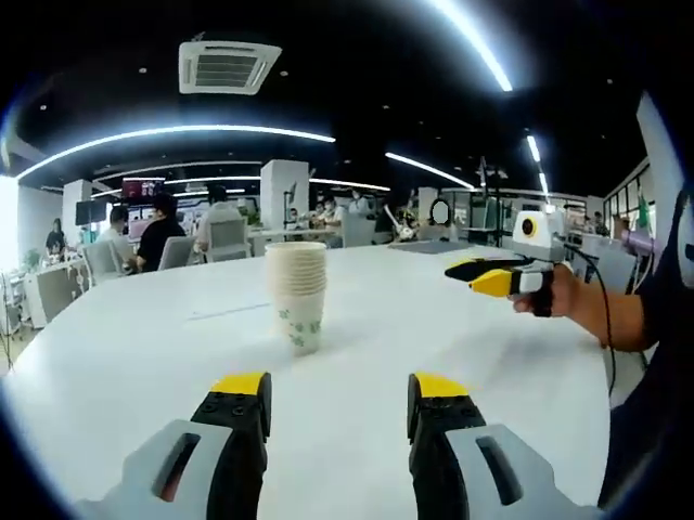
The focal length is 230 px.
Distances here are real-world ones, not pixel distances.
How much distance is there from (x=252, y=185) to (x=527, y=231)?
670.4 cm

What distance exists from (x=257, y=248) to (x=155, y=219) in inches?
56.20

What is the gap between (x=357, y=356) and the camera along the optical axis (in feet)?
0.884

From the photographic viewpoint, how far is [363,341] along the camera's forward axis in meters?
0.307

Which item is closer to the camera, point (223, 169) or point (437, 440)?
point (437, 440)

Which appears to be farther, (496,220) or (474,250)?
(496,220)

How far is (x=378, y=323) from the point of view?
364 mm

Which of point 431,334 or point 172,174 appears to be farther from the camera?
point 172,174

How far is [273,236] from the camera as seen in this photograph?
289.0cm

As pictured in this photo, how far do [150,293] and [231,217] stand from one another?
73.85 inches

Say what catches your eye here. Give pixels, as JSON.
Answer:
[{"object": "white table", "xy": [130, 358]}]

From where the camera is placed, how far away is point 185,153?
388.8cm

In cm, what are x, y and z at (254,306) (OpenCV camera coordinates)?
(-17.9, 7.0, 43.4)

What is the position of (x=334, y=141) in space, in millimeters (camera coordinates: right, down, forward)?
(-182, -2622, 4118)

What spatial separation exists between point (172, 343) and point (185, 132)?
184.08 inches

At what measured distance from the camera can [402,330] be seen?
1.100 ft

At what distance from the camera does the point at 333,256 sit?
1028mm

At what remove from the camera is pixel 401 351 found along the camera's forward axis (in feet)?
0.913
